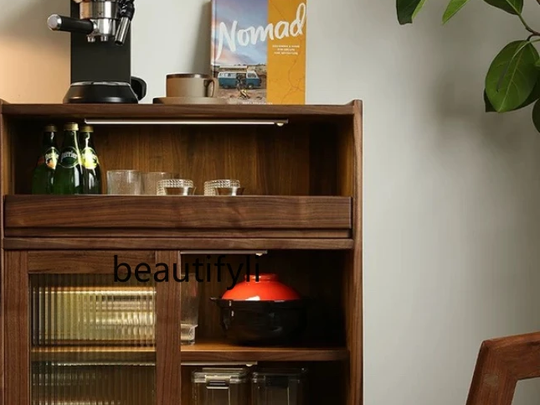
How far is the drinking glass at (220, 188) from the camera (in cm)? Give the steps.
Opposite edges: (203, 187), (240, 187)
Actual size ≈ 9.3 cm
Apparent size = 240 - 203 = 37 px
Focal length ≈ 950 px
Distance = focal length · actual size / apparent size = 950 · 9.3 / 37 = 238.8 cm
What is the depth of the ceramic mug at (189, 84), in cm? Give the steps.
Opposite edges: (165, 85), (212, 85)
Actual size ≈ 11.7 cm
Apparent size = 212 - 165 = 47 px
Distance = focal length · actual size / apparent size = 950 · 11.7 / 47 = 236.5 cm
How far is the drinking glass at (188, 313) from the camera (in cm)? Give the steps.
Opposite edges: (190, 274), (189, 344)
Actual size ≈ 17.7 cm
Apparent size = √((190 - 189)² + (344 - 274)²) = 70 px
Distance = focal length · actual size / apparent size = 950 · 17.7 / 70 = 240.2 cm
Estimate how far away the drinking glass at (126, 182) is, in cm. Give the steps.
Opposite edges: (106, 182), (141, 182)
Actual size ≈ 8.9 cm
Apparent size = 141 - 106 = 35 px
Distance = focal length · actual size / apparent size = 950 · 8.9 / 35 = 241.6 cm
